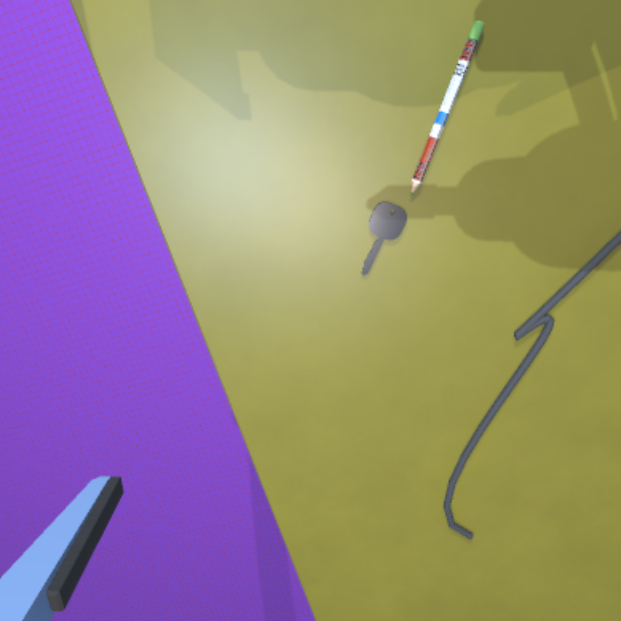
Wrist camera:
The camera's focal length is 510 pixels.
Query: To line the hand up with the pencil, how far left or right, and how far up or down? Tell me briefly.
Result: Jog 7.1 centimeters to the right and 7.2 centimeters up.
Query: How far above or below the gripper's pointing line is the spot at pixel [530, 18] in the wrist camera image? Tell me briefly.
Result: I'd say 12.2 centimeters up.
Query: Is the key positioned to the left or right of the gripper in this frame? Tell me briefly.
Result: It's right for the key.
